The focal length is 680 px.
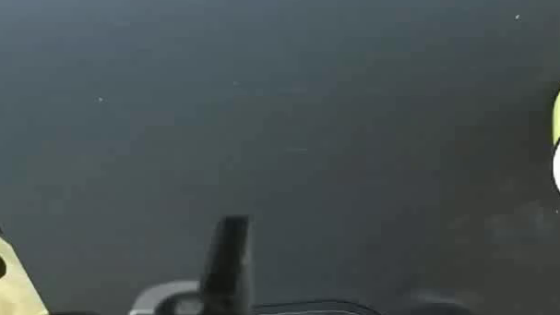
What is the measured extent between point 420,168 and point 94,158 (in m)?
0.318

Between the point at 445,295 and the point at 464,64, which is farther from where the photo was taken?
the point at 445,295

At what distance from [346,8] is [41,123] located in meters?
0.328

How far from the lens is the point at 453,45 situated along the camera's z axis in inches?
20.43

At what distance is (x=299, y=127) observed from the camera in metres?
0.595

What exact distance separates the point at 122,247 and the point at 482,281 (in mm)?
374

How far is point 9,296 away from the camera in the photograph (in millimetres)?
2311

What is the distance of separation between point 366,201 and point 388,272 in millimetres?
84

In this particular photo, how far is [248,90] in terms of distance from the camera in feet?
1.935

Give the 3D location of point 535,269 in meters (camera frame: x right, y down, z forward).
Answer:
(0.232, 0.101, 0.603)

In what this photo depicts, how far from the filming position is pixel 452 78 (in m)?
0.533

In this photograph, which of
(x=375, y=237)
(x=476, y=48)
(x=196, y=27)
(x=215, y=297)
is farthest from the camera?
(x=375, y=237)

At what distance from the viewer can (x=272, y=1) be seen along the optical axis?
0.542 metres

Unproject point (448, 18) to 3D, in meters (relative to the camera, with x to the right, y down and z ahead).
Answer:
(0.128, -0.105, 0.509)

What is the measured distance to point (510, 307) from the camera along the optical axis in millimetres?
633

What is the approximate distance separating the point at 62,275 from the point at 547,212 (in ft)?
1.735

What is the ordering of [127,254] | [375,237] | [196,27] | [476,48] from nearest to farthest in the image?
[476,48], [196,27], [375,237], [127,254]

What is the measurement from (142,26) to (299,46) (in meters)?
0.138

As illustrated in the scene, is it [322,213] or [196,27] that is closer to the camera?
[196,27]

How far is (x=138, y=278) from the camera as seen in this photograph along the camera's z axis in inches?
29.65

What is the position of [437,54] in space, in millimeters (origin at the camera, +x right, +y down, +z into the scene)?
(124, -81, 526)

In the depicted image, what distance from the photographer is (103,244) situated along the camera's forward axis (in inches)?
29.06

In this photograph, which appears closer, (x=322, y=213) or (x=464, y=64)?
(x=464, y=64)
